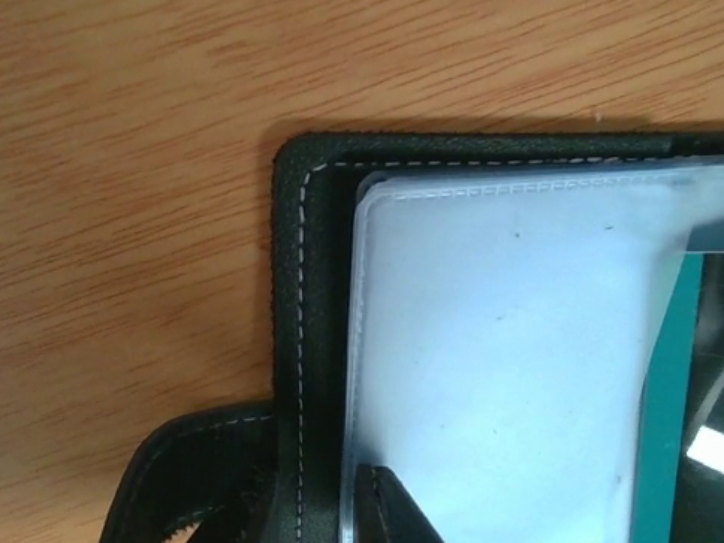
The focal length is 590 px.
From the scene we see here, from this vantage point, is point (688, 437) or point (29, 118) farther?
point (688, 437)

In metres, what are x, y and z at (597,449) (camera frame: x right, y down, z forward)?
(0.042, 0.032, 0.106)

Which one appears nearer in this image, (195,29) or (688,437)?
(195,29)

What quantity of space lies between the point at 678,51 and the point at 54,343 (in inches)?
3.87

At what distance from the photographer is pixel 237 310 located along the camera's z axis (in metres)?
0.085

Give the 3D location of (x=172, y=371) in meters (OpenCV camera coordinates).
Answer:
(-0.029, 0.015, 0.086)

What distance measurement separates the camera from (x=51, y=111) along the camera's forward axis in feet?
0.226

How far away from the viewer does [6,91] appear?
6.7cm

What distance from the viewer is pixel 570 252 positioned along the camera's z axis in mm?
90

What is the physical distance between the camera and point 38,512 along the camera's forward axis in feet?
0.291

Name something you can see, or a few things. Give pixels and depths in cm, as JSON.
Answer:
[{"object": "teal credit card", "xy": [720, 430], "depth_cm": 10.4}]

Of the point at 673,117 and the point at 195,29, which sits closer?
the point at 195,29

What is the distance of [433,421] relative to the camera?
9.4 centimetres

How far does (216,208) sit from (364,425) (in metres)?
0.040

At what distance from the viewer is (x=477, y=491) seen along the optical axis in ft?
0.335

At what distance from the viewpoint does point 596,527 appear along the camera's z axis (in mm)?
113
